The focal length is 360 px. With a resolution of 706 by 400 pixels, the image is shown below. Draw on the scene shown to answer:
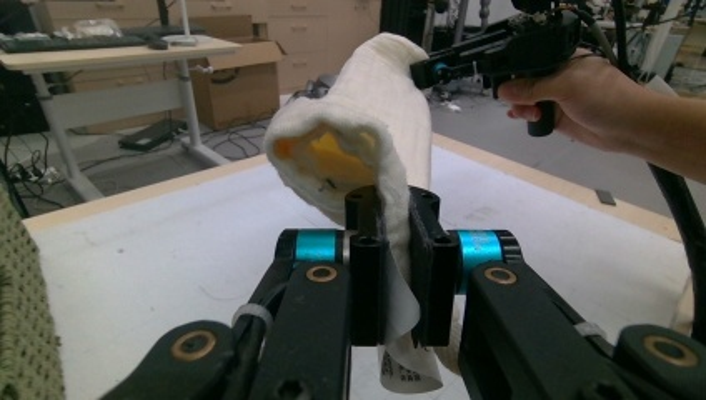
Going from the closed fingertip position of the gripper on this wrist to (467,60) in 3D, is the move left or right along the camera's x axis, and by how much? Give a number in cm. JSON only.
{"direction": "right", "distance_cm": 8.9}

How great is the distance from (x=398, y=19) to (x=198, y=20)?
5.135ft

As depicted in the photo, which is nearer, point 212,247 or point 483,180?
point 212,247

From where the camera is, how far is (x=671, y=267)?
398 millimetres

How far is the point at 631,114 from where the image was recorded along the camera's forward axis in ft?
0.925

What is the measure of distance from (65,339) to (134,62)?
131.1 cm

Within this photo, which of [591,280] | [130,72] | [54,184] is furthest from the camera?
[130,72]

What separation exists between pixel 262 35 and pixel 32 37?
1638mm

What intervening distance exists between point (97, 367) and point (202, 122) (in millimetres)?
2500

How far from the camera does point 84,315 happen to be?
304 mm

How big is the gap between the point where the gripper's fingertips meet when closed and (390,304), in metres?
0.033

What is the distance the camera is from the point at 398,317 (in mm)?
84

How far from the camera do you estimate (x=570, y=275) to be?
0.376 m

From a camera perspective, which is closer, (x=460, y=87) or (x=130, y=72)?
(x=130, y=72)

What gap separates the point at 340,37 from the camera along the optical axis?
3227 millimetres

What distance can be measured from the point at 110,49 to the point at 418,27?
10.508 feet

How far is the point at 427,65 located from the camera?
1.055 feet

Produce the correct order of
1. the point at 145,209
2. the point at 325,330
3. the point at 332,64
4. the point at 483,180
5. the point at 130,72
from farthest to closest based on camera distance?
the point at 332,64
the point at 130,72
the point at 483,180
the point at 145,209
the point at 325,330

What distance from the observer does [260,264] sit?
1.213 ft

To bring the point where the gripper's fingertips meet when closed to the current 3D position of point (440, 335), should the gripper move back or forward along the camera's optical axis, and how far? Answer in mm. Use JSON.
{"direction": "back", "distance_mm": 28}

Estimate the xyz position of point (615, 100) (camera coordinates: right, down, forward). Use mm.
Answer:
(208, -79, 285)

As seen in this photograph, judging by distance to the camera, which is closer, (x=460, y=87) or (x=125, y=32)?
(x=125, y=32)

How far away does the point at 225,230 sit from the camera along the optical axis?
0.415 metres

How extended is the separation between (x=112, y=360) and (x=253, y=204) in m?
0.233

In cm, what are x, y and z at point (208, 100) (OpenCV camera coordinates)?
(-94.0, -64.7, 234.8)

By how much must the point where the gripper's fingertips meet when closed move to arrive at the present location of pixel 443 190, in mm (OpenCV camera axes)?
(121, -21, 408)

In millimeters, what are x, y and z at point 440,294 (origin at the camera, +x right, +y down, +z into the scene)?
(20, 22, 83)
